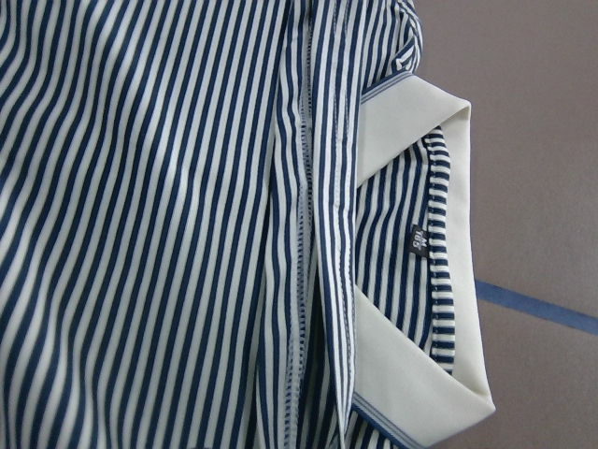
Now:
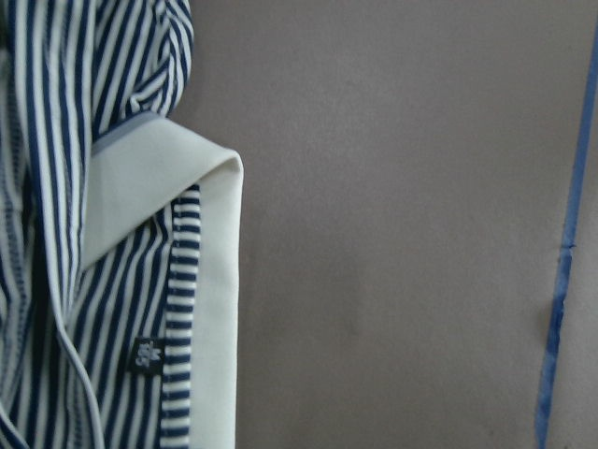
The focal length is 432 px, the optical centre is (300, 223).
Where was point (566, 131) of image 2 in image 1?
out of view
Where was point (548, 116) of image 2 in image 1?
out of view
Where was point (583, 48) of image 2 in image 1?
out of view
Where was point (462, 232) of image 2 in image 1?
out of view
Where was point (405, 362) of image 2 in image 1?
out of view
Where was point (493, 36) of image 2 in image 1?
out of view
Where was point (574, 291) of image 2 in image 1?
out of view
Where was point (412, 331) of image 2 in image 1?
out of view
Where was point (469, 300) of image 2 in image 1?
out of view
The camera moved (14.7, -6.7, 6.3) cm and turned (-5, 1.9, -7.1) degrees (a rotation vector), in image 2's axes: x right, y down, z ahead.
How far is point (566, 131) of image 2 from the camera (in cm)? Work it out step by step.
In image 1: out of view, so can't triangulate
Estimated depth ~ 30.2 cm
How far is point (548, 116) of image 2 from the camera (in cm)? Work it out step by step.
In image 1: out of view, so can't triangulate
Estimated depth ~ 29.8 cm
